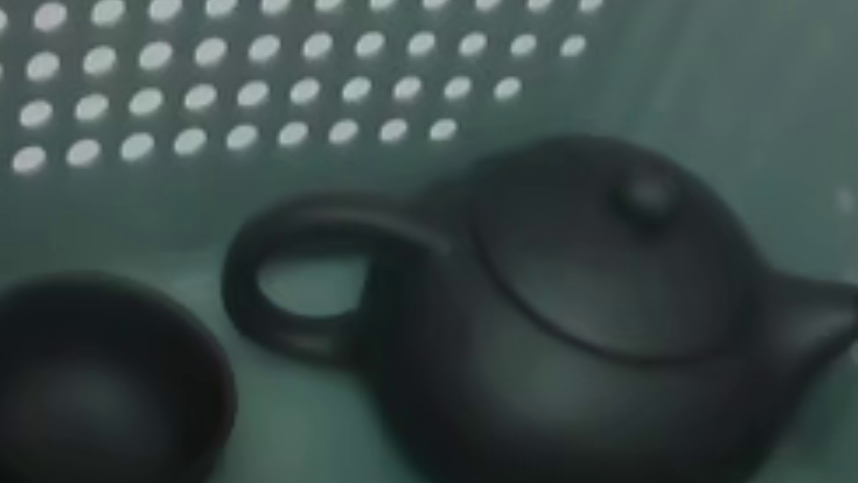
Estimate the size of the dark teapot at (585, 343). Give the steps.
True size: about 8.5 cm
Opposite edges: (368, 199), (761, 461)
Apparent size = sqrt((761 - 368)^2 + (461 - 199)^2) = 472 px
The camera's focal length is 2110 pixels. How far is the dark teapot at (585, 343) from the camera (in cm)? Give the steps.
Distance = focal length * true size / apparent size = 2110 * 8.5 / 472 = 38.0 cm
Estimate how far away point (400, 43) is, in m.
0.379
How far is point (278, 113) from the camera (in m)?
0.381
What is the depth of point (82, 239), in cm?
38.5
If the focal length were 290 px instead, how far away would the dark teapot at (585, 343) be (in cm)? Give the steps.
Distance = focal length * true size / apparent size = 290 * 8.5 / 472 = 5.2 cm
